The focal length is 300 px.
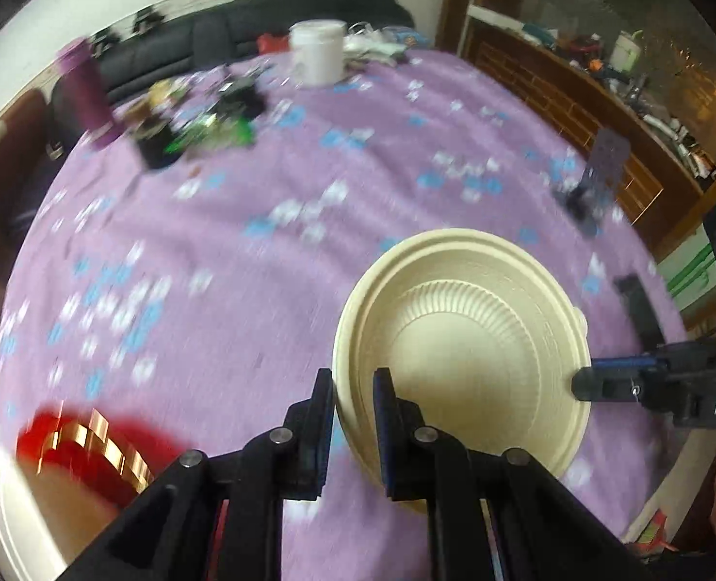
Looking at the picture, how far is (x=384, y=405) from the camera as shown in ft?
0.288

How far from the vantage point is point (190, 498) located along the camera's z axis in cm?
4.8

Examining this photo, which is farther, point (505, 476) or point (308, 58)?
point (308, 58)

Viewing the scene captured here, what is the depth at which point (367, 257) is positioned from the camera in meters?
0.236

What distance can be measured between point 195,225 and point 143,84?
1277 mm

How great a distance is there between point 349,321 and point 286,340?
0.313ft

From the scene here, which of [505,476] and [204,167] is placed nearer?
[505,476]

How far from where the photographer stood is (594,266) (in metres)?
0.238

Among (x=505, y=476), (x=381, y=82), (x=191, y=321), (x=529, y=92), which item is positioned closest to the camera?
(x=505, y=476)

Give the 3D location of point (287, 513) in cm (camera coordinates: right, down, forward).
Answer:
(-4.4, 13.8, 14.2)

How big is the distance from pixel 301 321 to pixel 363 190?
0.446 feet

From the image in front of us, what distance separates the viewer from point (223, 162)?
285mm

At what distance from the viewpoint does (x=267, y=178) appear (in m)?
0.273

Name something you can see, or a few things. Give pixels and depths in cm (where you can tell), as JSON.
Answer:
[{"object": "purple bottle", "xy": [88, 102]}, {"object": "cream bowl", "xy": [468, 351], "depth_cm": 16.0}, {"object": "purple flowered tablecloth", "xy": [240, 274], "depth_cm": 22.2}, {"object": "white tub", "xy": [318, 52], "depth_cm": 33.1}]

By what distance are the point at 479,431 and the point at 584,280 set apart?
0.212 meters

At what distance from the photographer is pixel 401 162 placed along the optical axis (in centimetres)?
29.7

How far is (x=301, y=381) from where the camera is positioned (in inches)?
7.38

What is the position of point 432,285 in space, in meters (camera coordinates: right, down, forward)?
(0.040, -0.003, 0.157)
